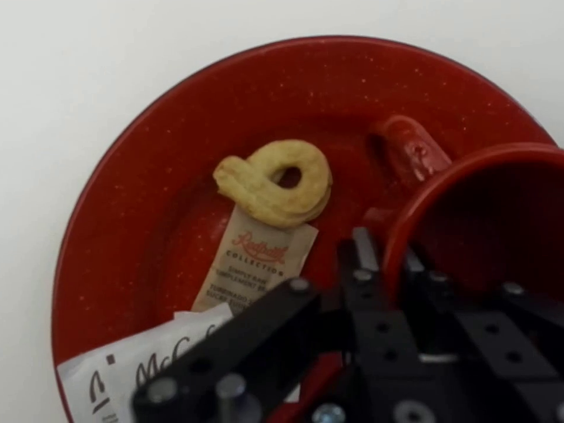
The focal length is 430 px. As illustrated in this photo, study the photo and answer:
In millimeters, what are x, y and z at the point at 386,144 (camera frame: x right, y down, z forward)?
(47, -30, 191)

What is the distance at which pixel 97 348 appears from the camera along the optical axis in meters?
0.195

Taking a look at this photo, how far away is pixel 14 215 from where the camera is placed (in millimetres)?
210

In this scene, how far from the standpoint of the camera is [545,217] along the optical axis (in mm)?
157

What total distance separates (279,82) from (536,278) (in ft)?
0.453

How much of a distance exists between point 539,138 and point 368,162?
0.079m

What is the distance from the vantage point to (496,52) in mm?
215

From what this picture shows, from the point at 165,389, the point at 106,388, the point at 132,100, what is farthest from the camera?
the point at 132,100

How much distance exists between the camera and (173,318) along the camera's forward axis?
20.7cm

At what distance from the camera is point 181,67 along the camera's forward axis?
0.210 meters

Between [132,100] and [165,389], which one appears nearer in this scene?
[165,389]

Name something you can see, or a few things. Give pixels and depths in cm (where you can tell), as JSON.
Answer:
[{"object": "ring-shaped pastry", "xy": [302, 194]}, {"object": "mug", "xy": [536, 229], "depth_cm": 16.5}, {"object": "brown sugar packet", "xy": [252, 258], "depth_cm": 20.6}]

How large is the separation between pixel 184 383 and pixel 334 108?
14.8 centimetres

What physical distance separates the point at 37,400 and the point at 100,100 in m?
0.149

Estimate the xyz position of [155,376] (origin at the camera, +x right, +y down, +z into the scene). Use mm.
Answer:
(-26, 34, 88)

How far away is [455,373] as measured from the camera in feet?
0.303

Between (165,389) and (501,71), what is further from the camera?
(501,71)

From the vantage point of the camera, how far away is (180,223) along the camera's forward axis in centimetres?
20.5
